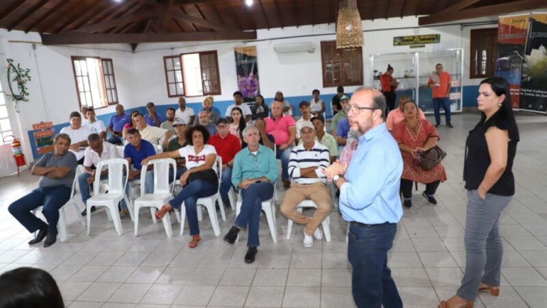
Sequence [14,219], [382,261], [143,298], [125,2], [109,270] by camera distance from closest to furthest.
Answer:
1. [382,261]
2. [143,298]
3. [109,270]
4. [14,219]
5. [125,2]

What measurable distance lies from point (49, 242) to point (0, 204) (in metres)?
2.27

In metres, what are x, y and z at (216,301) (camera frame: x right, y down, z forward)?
(-0.40, 1.03, 2.61)

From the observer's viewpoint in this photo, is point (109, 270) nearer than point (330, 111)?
Yes

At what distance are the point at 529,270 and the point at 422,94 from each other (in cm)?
880

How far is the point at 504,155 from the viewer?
193 cm

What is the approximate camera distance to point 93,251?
3.61 metres

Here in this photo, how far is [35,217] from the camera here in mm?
3861

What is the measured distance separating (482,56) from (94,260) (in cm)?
1098

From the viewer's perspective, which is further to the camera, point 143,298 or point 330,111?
point 330,111

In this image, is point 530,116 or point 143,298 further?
point 530,116

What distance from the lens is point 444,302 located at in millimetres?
2311

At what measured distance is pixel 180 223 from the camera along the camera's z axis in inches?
156

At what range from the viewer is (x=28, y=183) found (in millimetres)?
6543

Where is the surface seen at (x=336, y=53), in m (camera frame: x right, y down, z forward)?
(1.84, -2.93, 10.80)

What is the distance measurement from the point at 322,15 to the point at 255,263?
865 centimetres

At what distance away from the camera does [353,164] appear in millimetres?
1732

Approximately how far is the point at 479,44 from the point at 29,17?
1102cm

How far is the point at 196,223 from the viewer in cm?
358

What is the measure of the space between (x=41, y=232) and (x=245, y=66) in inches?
327

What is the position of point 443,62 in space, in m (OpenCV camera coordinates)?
(4.87, -2.61, 10.66)

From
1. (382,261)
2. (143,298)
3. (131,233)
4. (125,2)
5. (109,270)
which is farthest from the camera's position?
(125,2)

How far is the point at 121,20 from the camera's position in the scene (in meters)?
8.34
